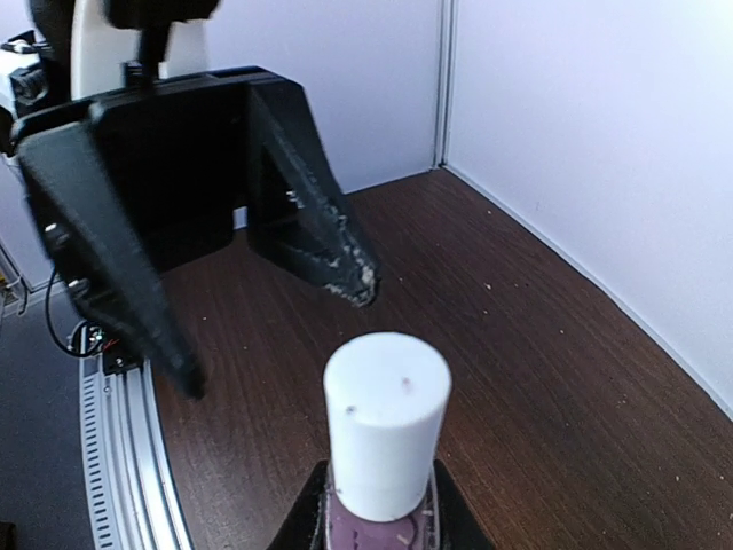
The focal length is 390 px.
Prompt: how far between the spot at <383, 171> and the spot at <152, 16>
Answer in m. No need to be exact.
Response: 0.81m

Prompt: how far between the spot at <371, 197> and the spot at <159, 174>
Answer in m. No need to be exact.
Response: 0.70m

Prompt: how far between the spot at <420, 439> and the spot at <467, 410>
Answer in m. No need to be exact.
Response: 0.45m

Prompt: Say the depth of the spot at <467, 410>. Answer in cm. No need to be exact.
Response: 45cm

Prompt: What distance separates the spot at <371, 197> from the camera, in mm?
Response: 800mm

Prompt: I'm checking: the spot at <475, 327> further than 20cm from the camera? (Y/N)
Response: Y

